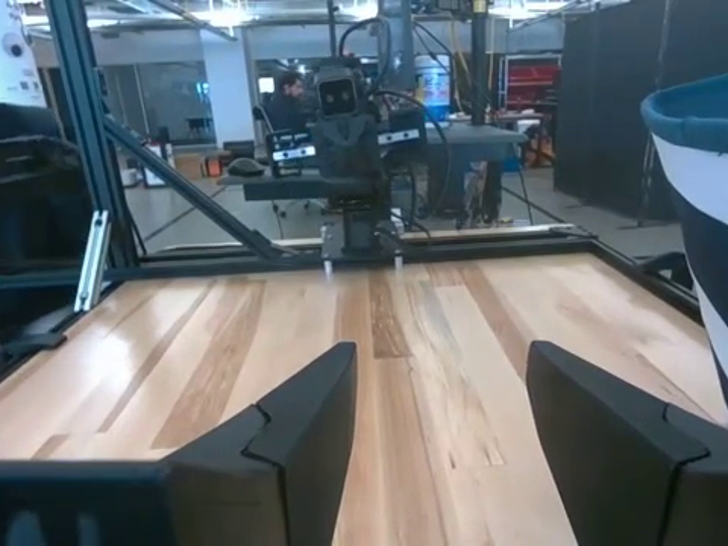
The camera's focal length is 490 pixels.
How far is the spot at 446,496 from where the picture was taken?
31.8 centimeters.
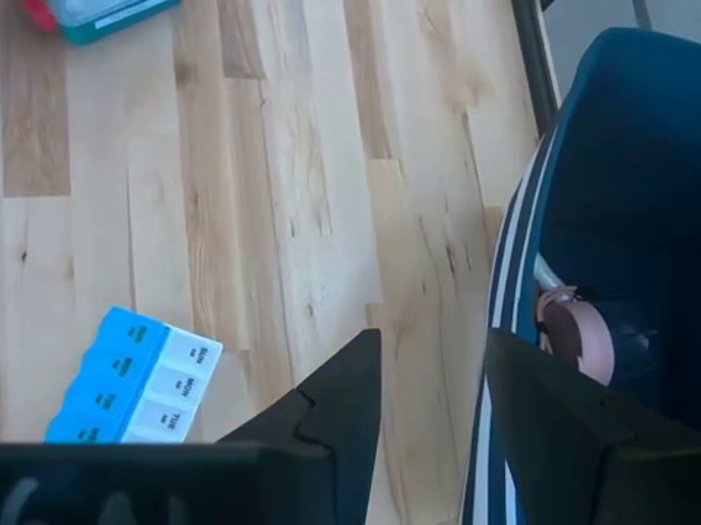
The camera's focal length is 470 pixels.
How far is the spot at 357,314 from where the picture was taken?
45.9 centimeters.
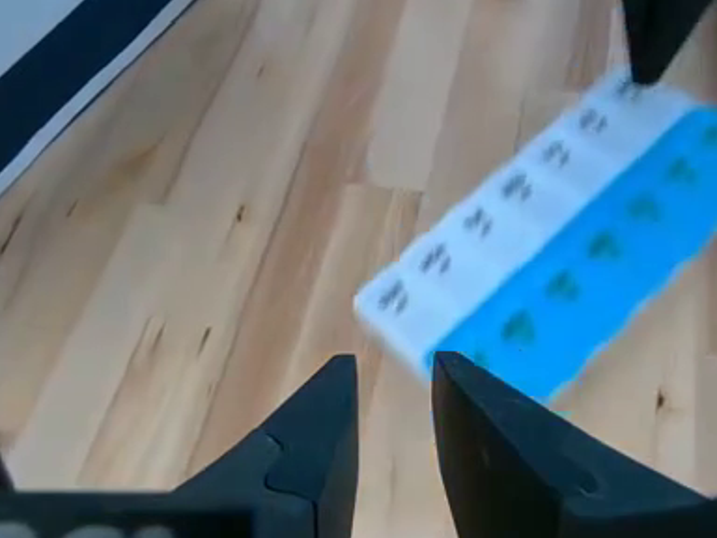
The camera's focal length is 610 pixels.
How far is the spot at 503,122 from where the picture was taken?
35.7 centimeters.
